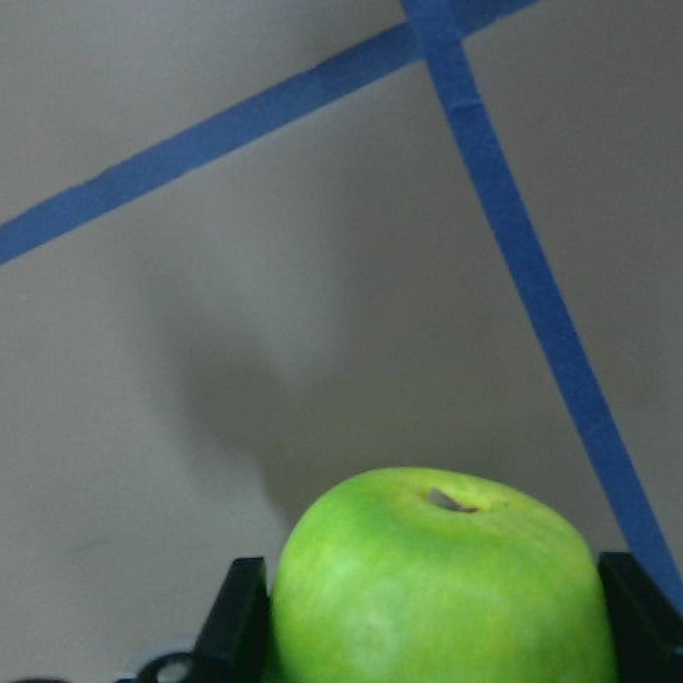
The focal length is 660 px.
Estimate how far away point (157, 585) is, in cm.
19.1
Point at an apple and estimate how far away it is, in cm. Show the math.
Location: (420, 575)
Edges: (276, 574), (596, 574)
Size in pixels = 596 - 276 = 320 px
Real size: about 6.8 cm
Depth = focal length * real size / size in pixels = 660 * 6.8 / 320 = 14.0 cm
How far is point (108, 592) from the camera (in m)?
0.192
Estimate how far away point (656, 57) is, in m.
0.166
